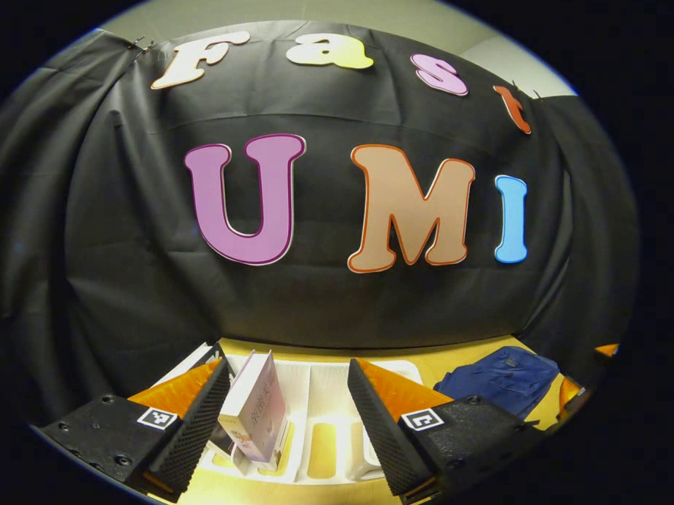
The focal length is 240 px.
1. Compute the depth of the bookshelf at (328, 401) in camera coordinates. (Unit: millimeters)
369
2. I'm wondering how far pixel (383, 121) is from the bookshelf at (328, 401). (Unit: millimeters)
676
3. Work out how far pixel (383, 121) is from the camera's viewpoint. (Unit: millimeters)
452
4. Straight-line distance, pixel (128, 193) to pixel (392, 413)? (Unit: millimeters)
706
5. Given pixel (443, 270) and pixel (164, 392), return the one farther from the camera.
pixel (443, 270)
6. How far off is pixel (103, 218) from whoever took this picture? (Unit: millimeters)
371
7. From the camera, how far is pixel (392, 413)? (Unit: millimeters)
75
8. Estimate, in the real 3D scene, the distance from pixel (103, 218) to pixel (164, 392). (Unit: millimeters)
623
